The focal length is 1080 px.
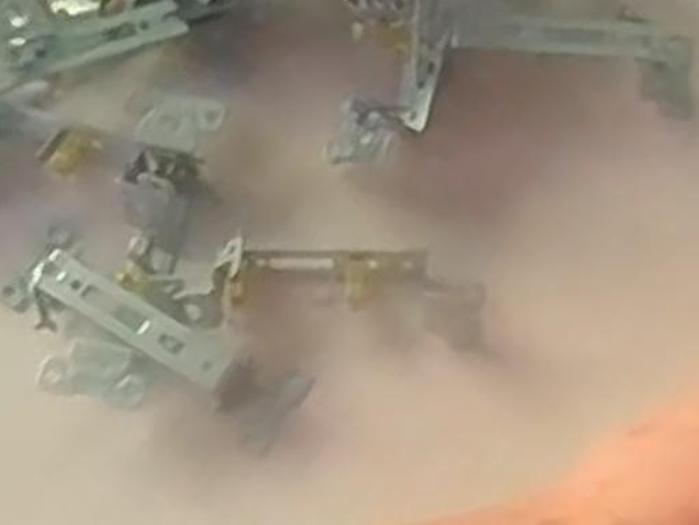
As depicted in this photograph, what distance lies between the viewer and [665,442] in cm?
31.1

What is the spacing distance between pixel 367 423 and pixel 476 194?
8.8 cm

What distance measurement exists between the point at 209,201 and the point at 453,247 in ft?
0.282

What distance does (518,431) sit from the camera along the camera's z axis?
35.3 centimetres

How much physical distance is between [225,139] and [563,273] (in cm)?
12.8

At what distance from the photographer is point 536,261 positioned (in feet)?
1.201

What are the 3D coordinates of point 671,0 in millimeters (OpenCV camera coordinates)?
(121, -98, 401)

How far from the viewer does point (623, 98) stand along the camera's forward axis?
15.28 inches

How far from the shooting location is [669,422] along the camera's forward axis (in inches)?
12.41

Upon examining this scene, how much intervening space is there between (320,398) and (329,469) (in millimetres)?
24

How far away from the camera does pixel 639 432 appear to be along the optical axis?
1.043 feet

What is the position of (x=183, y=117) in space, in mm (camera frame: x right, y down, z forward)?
(-53, -46, 373)

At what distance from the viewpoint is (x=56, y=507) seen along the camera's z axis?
14.42 inches

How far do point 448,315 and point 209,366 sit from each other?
0.080 meters

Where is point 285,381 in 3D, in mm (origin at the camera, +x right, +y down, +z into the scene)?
(-20, 40, 366)

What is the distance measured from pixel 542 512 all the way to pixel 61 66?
20.9 cm

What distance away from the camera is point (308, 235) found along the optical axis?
1.237ft

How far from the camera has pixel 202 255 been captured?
38.5 centimetres
